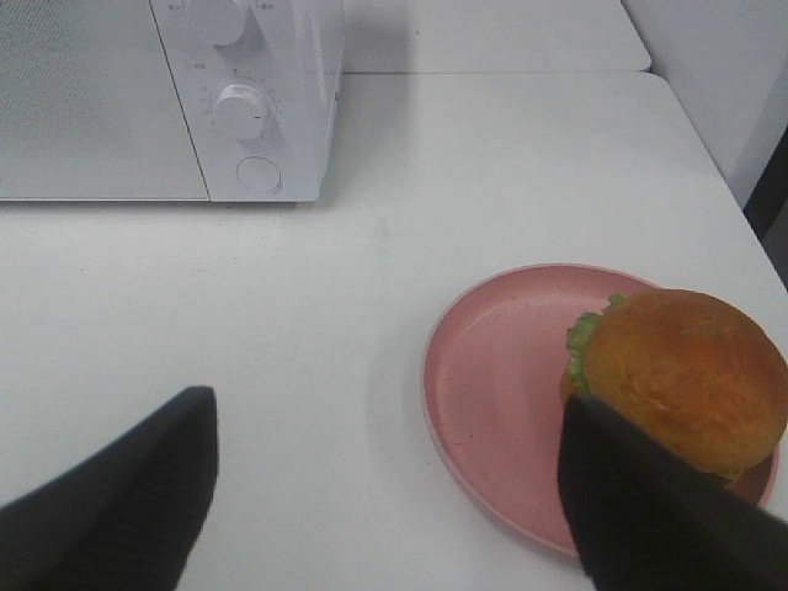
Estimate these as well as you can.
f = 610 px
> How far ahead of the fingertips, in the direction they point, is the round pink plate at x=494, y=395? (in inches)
About 9.4 inches, forward only.
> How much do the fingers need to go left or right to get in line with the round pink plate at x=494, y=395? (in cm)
I'd say 6.9 centimetres to the right.
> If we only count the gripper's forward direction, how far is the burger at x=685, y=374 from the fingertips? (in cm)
14.3 centimetres from the fingertips.
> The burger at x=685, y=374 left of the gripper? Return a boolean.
false
